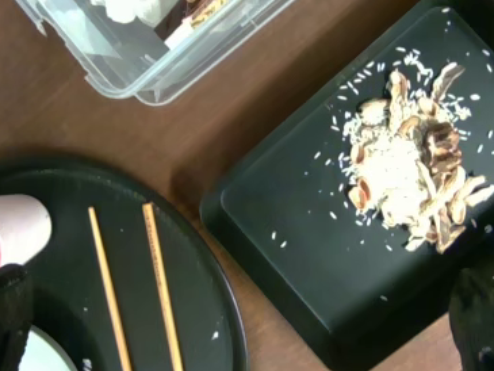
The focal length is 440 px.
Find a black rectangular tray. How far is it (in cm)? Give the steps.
Location: (357, 291)
Opposite edges: (328, 84), (493, 272)
Apparent size = √((493 − 328)² + (272 − 84)²) = 250 px
Real size ≈ 19.2 cm
Depth = focal length × real size / apparent size = 440 × 19.2 / 250 = 33.8 cm
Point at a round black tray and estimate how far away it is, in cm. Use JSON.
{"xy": [75, 184], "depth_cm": 39.9}
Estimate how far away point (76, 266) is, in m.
0.403
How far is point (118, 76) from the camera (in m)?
0.300
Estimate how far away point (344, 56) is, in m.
0.366
